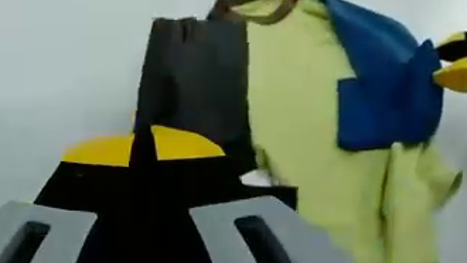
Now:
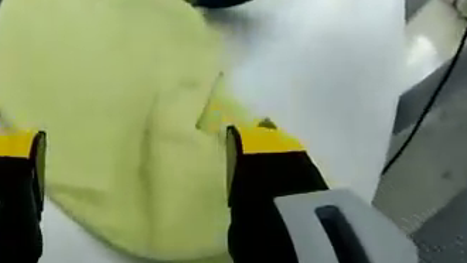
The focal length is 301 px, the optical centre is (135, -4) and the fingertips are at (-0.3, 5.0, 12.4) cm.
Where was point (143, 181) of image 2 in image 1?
[381, 219]
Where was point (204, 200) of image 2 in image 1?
[415, 232]
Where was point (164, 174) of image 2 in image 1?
[397, 214]
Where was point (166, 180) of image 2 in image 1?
[397, 218]
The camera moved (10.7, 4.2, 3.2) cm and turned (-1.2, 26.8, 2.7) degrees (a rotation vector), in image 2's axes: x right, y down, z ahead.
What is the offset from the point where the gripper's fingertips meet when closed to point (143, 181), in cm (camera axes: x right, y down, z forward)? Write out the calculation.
Match in image 1: (381, 219)
Lens distortion: too large to triangulate
Depth by eye ≈ 15.0 cm
Right of the camera ≈ 0.5 cm
Down from the camera ≈ 10.7 cm
Offset = (right, down, depth) - fingertips = (0.5, 10.7, 15.0) - (-0.3, 5.0, 12.4) = (0.8, 5.7, 2.6) cm
Between the fingers? no
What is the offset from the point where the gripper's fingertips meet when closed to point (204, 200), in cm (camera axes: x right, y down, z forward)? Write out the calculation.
Match in image 1: (415, 232)
Lens distortion: too large to triangulate
Depth by eye ≈ 12.8 cm
Right of the camera ≈ 3.6 cm
Down from the camera ≈ 10.6 cm
Offset = (right, down, depth) - fingertips = (3.6, 10.6, 12.8) - (-0.3, 5.0, 12.4) = (3.9, 5.6, 0.4) cm
Between the fingers? no
